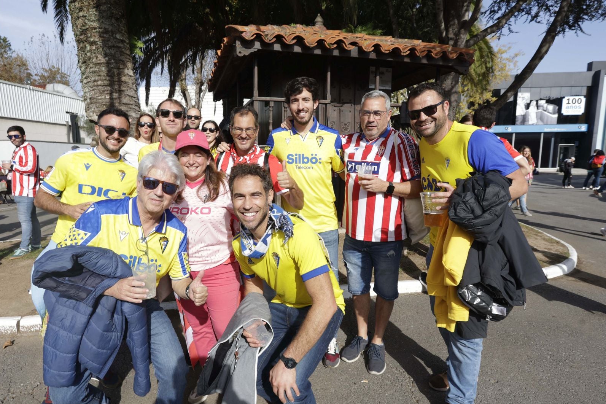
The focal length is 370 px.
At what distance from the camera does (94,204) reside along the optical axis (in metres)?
2.32

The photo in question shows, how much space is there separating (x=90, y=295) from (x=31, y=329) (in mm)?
2534

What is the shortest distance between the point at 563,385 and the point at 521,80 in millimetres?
7079

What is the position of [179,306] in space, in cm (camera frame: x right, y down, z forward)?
(-97, 83, 285)

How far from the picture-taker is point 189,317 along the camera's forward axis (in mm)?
2871

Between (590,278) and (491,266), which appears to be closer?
(491,266)

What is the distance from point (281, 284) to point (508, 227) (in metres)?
1.42

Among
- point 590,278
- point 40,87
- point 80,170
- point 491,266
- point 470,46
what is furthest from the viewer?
point 40,87

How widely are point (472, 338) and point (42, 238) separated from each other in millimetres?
8265

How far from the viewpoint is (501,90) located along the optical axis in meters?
33.0

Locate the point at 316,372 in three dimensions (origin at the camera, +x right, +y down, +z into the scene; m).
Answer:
(0.11, 1.45, 3.08)

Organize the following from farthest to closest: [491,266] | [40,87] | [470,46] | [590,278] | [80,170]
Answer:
[40,87] > [470,46] > [590,278] > [80,170] > [491,266]

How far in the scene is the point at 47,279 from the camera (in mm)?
1927

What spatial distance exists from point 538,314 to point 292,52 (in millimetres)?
4746

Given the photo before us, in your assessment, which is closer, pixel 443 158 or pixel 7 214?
pixel 443 158

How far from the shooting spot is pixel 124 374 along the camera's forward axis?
3.06m

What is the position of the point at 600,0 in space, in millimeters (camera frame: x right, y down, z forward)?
(7064, -4785, 9308)

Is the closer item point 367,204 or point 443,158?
point 443,158

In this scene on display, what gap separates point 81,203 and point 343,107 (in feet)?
16.8

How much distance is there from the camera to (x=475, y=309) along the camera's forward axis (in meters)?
2.24

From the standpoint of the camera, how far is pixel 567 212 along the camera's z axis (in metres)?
11.4

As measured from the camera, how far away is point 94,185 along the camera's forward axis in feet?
9.46

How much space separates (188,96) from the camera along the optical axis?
931 inches
